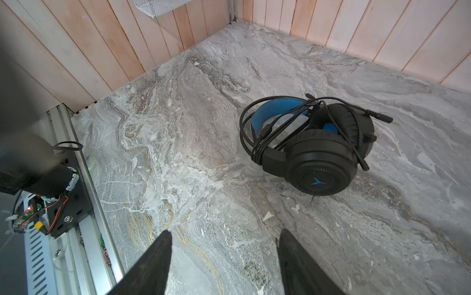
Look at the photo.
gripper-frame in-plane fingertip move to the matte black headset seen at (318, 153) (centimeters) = 12.8 right, then 2.2 down
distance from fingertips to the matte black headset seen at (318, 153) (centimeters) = 18.2
